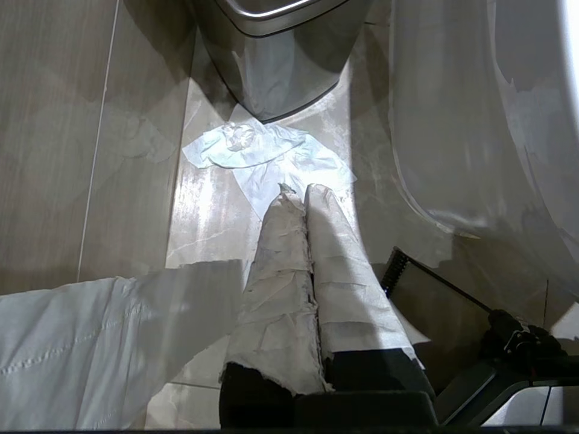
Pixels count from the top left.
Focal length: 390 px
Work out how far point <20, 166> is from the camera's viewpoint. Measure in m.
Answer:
0.251
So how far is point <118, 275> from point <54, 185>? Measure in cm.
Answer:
17.0
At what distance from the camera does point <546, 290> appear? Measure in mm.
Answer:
668
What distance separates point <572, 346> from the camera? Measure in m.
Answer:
0.660
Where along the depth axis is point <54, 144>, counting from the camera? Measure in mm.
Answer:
285
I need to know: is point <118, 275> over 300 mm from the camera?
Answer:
yes
